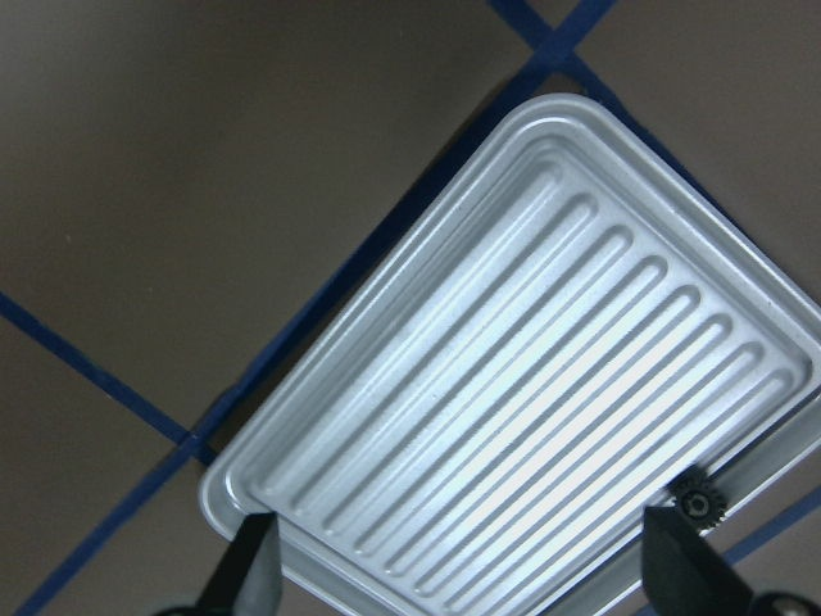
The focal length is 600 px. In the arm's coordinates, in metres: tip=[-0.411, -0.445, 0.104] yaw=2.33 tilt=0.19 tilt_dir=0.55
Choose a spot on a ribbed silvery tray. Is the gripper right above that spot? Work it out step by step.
Ribbed silvery tray: pixel (571, 336)
Going straight down, the gripper lands at: (449, 361)
Offset right in the picture ≈ 0.053 m
Offset up in the picture ≈ 0.013 m
Picture right, in the arm's axes = (cos(yaw), sin(yaw)) = (cos(2.33), sin(2.33)) = (-0.688, 0.725)
Picture up, in the arm's axes = (-sin(yaw), cos(yaw)) = (-0.725, -0.688)
Move = offset right * picture right + offset up * picture up = 0.053 * (-0.688, 0.725) + 0.013 * (-0.725, -0.688) = (-0.046, 0.029) m
Goal = tip + move = (-0.411, -0.445) + (-0.046, 0.029) = (-0.457, -0.416) m
Distance to move = sqrt((-0.046)^2 + 0.029^2) = 0.054 m
Lined up (within 0.02 m)? 0.054 >= 0.02, so no
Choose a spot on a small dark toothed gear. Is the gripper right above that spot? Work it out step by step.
Small dark toothed gear: pixel (699, 501)
Going straight down, the gripper lands at: (449, 361)
Offset right in the picture ≈ 0.116 m
Offset up in the picture ≈ -0.067 m
Picture right, in the arm's axes = (cos(yaw), sin(yaw)) = (cos(2.33), sin(2.33)) = (-0.688, 0.725)
Picture up, in the arm's axes = (-sin(yaw), cos(yaw)) = (-0.725, -0.688)
Move = offset right * picture right + offset up * picture up = 0.116 * (-0.688, 0.725) + (-0.067) * (-0.725, -0.688) = (-0.031, 0.130) m
Goal = tip + move = (-0.411, -0.445) + (-0.031, 0.130) = (-0.442, -0.315) m
Distance to move = sqrt((-0.031)^2 + 0.130^2) = 0.134 m
Lined up (within 0.02 m)? 0.134 >= 0.02, so no
